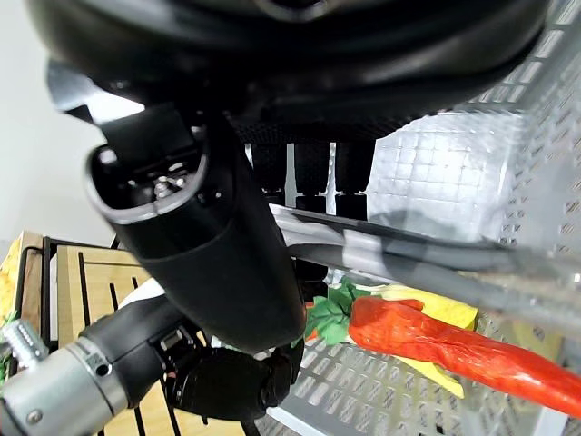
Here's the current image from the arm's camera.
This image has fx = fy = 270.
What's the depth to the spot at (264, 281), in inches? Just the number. 2.9
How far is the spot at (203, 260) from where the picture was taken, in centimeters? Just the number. 6.2
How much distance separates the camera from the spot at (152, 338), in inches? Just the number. 6.3
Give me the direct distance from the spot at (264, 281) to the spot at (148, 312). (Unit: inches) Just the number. 5.0
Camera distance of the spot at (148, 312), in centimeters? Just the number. 16.5
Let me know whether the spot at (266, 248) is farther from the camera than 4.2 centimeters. yes
